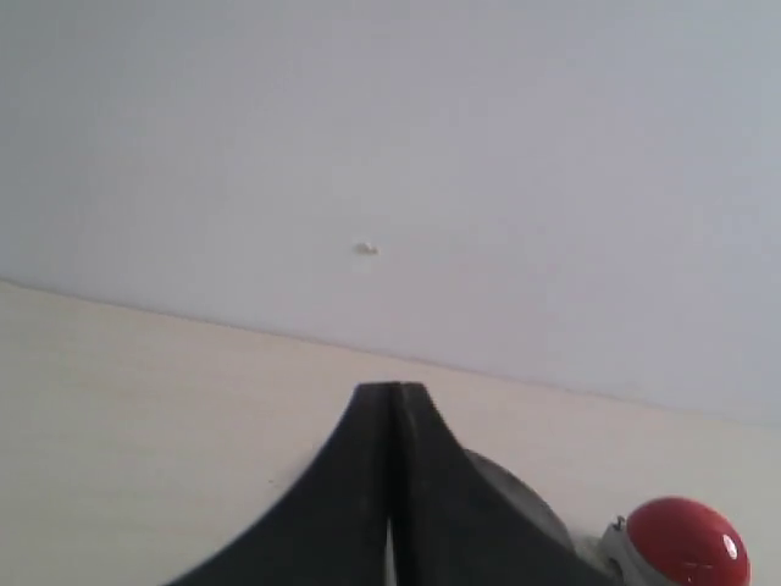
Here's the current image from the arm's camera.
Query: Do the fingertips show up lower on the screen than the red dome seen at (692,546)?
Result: No.
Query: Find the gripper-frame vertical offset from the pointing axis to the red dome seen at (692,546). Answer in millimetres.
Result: You'd move 277 mm down.
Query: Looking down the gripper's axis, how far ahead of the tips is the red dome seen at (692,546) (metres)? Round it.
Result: 0.24 m forward.
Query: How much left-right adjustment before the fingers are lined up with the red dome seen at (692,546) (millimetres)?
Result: Looks like 221 mm to the right.
